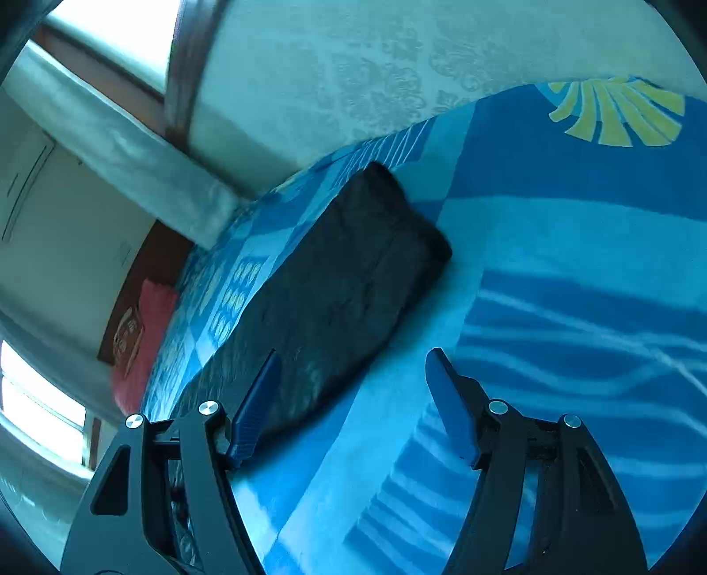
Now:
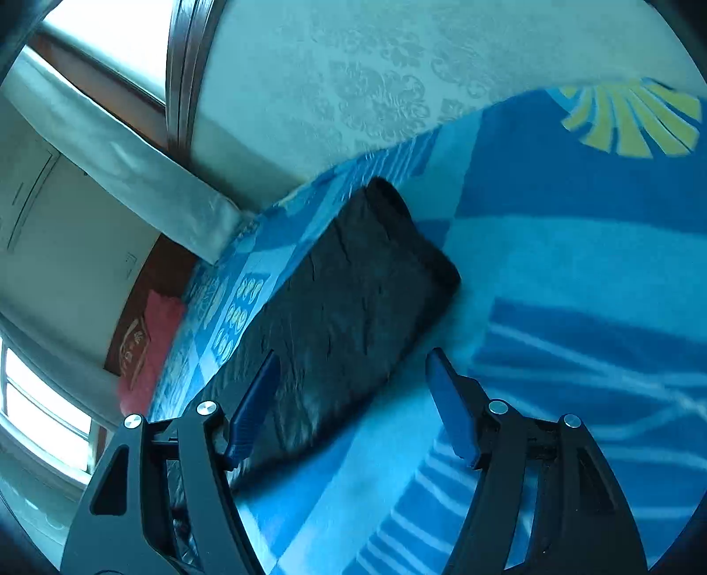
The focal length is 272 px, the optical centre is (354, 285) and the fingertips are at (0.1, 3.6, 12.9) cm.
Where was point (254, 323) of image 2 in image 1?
[253, 303]
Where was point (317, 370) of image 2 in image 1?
[318, 339]
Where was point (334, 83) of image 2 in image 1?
[335, 74]
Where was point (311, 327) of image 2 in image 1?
[311, 300]
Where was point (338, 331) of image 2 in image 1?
[338, 302]
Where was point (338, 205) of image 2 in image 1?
[337, 189]
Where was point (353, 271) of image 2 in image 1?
[352, 246]
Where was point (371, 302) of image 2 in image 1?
[370, 272]
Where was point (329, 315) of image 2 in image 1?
[329, 288]
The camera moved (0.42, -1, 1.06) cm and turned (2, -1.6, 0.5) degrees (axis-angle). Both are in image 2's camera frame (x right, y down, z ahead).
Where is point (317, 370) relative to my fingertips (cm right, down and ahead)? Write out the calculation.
Same point in image 1: (318, 339)
Lens distortion: too large to triangulate
Estimated depth ≈ 14.4 cm
Right of the camera ≈ -2.0 cm
Down from the camera ≈ 4.7 cm
From the fingertips = (right, down, depth) - fingertips = (-2.0, 4.7, 14.4) - (0.1, 3.6, 12.9) = (-2.1, 1.1, 1.5) cm
Between the fingers? maybe
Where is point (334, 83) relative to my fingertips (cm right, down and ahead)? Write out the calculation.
Same point in image 1: (335, 74)
Lens distortion: too large to triangulate
Estimated depth ≈ 22.1 cm
Right of the camera ≈ -2.0 cm
Down from the camera ≈ -20.6 cm
From the fingertips = (right, down, depth) - fingertips = (-2.0, -20.6, 22.1) - (0.1, 3.6, 12.9) = (-2.1, -24.2, 9.2) cm
Between the fingers? no
